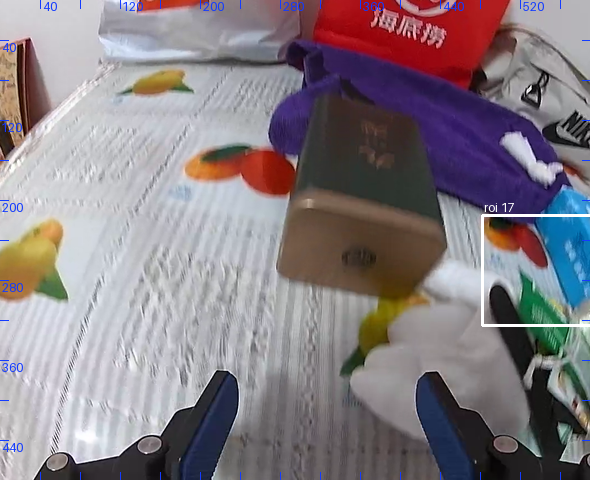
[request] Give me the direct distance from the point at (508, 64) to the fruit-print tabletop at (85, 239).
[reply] 55.0 centimetres
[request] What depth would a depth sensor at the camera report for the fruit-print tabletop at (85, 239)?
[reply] 18.7 centimetres
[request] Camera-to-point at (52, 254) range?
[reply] 17.6 centimetres
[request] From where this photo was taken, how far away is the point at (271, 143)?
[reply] 27.4 centimetres
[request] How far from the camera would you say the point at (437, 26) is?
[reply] 34.6 centimetres
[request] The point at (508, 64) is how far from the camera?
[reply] 38.3 centimetres
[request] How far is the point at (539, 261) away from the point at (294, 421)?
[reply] 26.1 centimetres
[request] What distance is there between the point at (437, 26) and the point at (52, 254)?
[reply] 46.6 centimetres
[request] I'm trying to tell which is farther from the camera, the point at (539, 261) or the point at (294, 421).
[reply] The point at (539, 261)
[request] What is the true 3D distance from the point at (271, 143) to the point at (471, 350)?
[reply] 21.8 centimetres
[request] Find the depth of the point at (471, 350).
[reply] 12.4 centimetres
